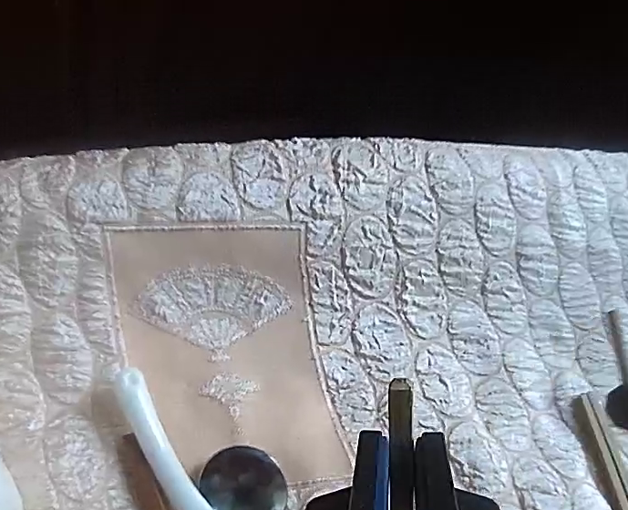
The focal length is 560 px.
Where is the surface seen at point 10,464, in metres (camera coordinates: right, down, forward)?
(-0.148, 0.093, 0.226)

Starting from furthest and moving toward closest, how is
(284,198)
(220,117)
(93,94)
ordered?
(220,117)
(93,94)
(284,198)

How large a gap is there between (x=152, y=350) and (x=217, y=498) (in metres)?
0.080

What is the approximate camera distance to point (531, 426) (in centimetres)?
28.7

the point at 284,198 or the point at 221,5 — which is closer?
the point at 284,198

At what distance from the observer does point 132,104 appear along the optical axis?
88.5 centimetres

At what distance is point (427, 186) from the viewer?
1.045ft

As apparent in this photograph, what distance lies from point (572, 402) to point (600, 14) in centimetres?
86.5

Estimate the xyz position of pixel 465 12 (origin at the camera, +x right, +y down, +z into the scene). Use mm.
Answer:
(251, -435, 901)

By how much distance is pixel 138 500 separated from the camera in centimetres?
22.7

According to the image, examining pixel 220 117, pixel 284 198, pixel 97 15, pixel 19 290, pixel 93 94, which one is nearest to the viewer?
pixel 19 290

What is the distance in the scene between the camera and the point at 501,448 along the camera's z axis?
0.899ft

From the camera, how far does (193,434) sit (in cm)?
25.1

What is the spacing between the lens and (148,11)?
0.758m

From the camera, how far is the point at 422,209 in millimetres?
314

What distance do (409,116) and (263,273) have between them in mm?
861

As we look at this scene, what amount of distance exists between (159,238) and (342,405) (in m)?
0.125

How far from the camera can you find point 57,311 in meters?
0.258

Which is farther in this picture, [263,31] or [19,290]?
[263,31]

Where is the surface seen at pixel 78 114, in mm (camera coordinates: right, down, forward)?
(-396, -239, 862)

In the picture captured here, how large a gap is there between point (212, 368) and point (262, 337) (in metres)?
0.030

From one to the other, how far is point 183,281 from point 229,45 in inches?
26.56
